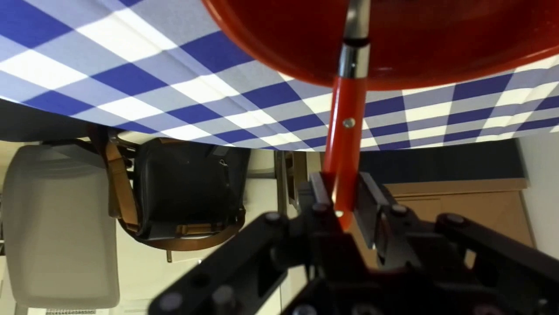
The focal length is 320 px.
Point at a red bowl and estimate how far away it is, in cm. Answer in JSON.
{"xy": [445, 40], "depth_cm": 15.4}
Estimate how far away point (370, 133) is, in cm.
39.9
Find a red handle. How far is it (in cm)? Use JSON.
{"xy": [340, 166], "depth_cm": 15.4}
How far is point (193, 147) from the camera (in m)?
0.975
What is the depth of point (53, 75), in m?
0.247
